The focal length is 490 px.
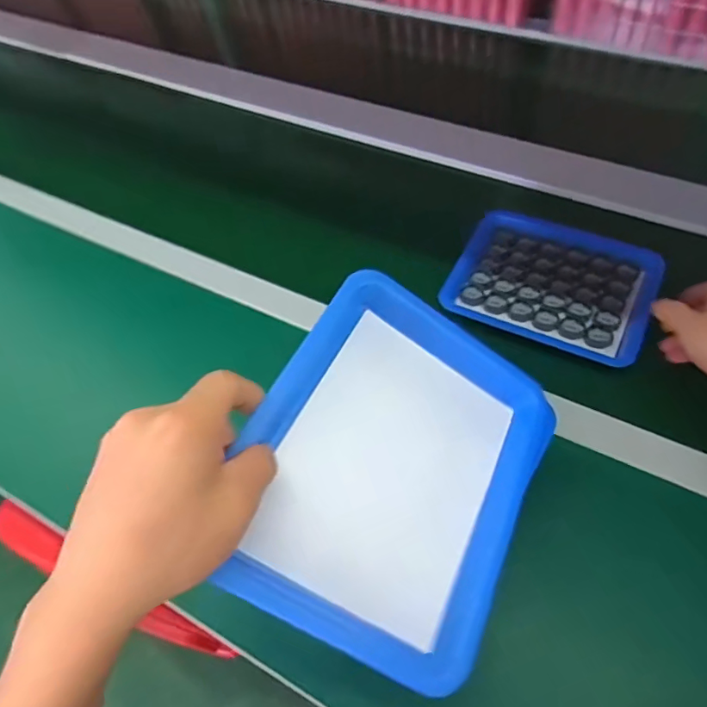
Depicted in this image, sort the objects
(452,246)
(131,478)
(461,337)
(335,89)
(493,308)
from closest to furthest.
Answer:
(131,478), (461,337), (493,308), (452,246), (335,89)

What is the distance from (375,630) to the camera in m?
0.265

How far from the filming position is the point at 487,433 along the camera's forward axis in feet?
1.169

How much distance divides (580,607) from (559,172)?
2.223ft

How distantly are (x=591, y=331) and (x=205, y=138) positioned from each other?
1.180 metres

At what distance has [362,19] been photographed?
109.9cm

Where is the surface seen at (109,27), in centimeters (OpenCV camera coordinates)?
(-65.5, -88.7, 150.3)

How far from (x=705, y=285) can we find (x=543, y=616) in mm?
347

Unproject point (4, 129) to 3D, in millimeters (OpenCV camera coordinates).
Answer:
(-766, -493, 1232)

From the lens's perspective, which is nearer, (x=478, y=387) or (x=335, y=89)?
(x=478, y=387)

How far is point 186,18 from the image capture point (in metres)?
1.371

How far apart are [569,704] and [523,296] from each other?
39.7cm

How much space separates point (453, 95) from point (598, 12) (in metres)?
0.317

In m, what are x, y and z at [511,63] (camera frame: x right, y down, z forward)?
(0.305, -0.544, 0.943)

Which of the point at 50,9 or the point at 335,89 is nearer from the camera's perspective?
the point at 335,89

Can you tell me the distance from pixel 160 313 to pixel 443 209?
43.6 cm

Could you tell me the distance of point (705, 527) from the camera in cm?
38.7

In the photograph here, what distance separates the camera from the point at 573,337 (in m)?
0.516

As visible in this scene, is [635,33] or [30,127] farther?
[30,127]

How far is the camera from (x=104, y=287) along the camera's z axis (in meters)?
0.794

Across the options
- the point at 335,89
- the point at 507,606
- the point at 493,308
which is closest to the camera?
the point at 507,606

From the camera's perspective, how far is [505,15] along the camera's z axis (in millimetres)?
903

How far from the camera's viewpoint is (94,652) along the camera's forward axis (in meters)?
0.207
